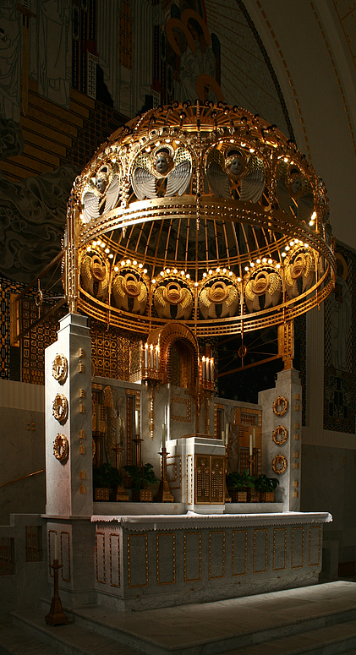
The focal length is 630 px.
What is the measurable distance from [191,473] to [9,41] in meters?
7.47

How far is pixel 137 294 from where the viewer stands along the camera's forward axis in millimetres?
10492

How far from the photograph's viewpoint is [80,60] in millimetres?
11320

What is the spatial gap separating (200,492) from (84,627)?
102 inches

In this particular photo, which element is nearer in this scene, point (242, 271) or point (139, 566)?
point (139, 566)

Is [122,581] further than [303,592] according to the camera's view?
No

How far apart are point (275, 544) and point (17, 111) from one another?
778 centimetres

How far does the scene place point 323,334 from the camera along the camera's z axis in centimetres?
1505

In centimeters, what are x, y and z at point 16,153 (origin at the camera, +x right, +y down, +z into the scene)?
(-257, -277, 999)

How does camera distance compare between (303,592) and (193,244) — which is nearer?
(303,592)

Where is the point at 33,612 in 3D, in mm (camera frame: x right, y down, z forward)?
(-1714, 3378, 7438)

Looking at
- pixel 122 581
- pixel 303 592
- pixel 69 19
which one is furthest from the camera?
pixel 69 19

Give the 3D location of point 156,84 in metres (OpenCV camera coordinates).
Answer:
(-0.43, -4.89, 12.64)

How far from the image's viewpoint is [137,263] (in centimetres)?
1052

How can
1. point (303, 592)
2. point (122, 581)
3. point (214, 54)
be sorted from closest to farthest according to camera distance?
point (122, 581) → point (303, 592) → point (214, 54)

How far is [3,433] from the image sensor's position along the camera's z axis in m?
8.90

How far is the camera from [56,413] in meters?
7.89

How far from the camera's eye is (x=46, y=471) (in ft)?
26.6

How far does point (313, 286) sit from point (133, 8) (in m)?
7.09

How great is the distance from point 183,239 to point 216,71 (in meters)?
4.45

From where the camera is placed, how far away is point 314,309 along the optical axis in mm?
15062

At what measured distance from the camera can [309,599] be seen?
8078 mm

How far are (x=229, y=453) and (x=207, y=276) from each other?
3.07 m
